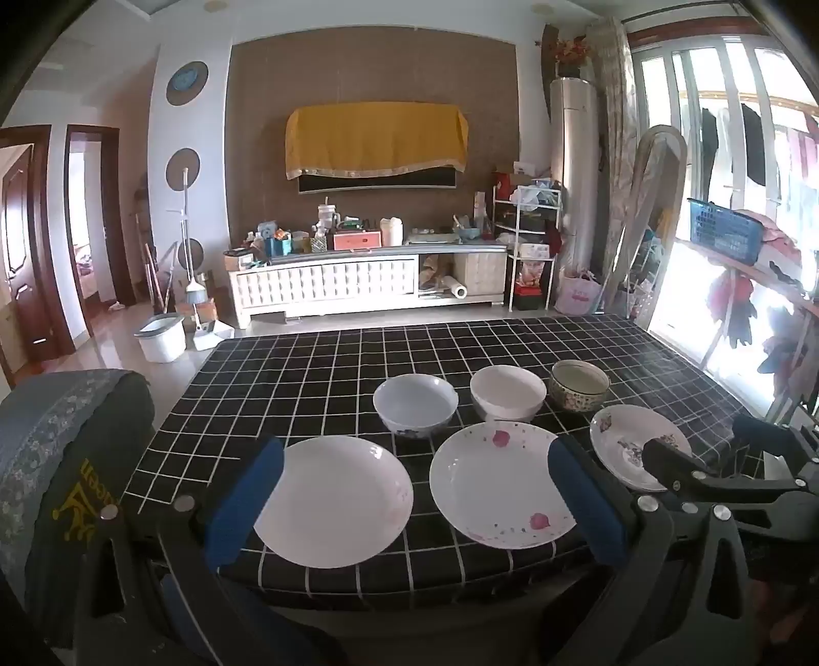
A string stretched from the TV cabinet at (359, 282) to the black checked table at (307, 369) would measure 131.1 cm.
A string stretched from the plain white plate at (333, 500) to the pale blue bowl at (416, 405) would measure 19.1 cm.
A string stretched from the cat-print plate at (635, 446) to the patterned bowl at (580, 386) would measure 14.1 cm.
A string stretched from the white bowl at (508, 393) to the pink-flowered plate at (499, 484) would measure 17.1 cm.
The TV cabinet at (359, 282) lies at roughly 182.9 cm from the camera.
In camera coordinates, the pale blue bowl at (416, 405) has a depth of 46.0 cm.
